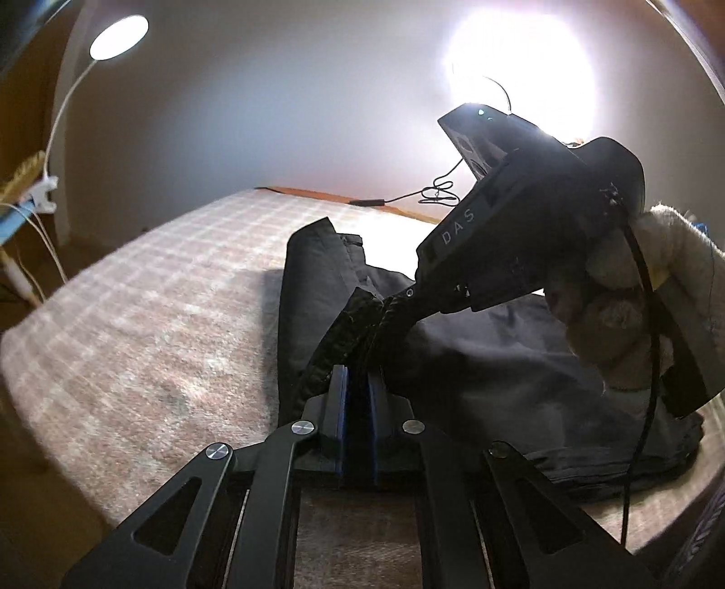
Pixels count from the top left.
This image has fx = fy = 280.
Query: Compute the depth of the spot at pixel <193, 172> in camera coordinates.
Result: 24 in.
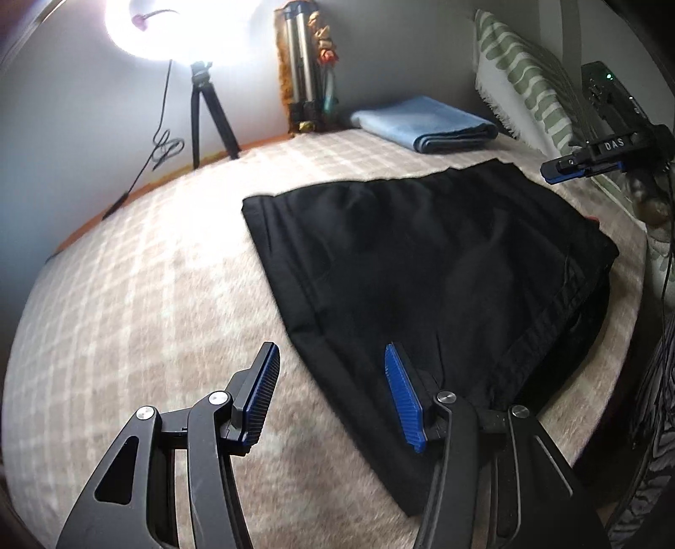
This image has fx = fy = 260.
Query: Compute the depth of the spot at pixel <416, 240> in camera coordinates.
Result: 7 in.
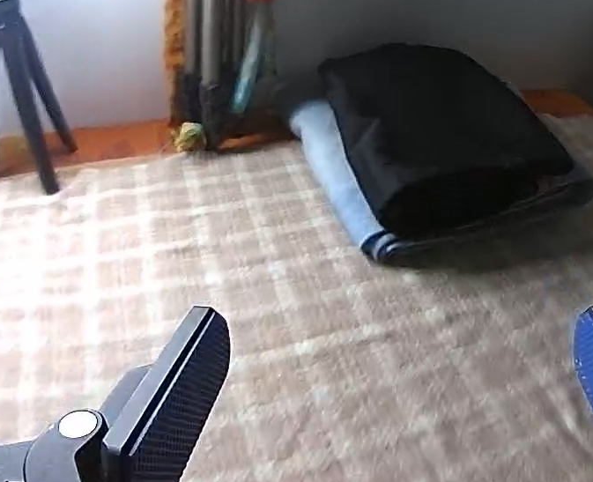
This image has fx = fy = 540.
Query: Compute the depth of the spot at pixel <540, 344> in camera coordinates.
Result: 14 in.
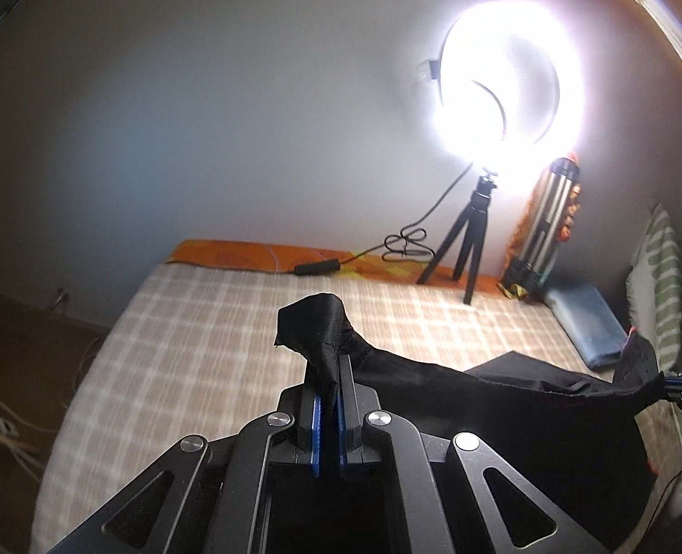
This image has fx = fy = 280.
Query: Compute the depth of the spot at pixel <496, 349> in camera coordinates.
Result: 14 in.
